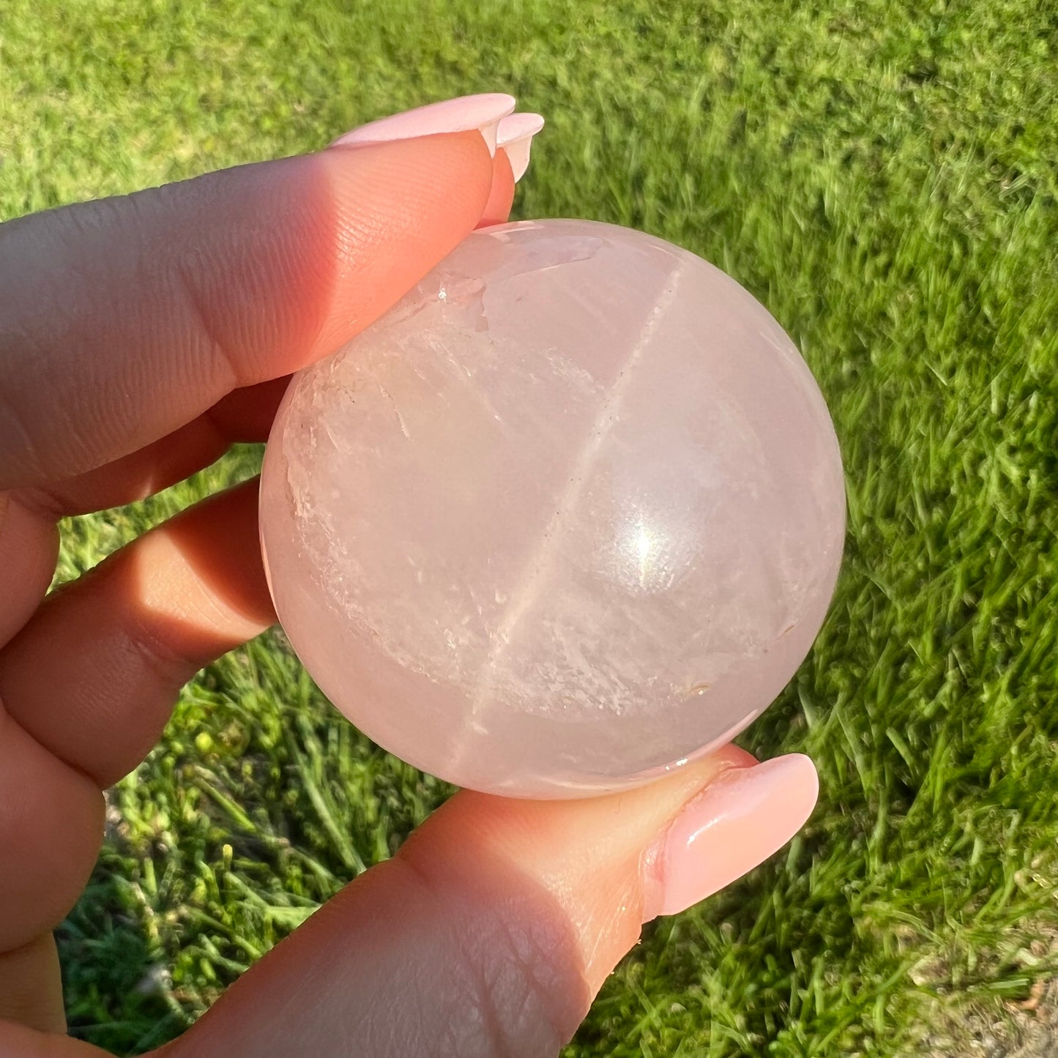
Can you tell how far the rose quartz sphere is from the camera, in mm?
It's about 134 mm away.
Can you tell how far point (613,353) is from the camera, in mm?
It's about 138 mm away.
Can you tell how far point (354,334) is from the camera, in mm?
It's about 149 mm away.
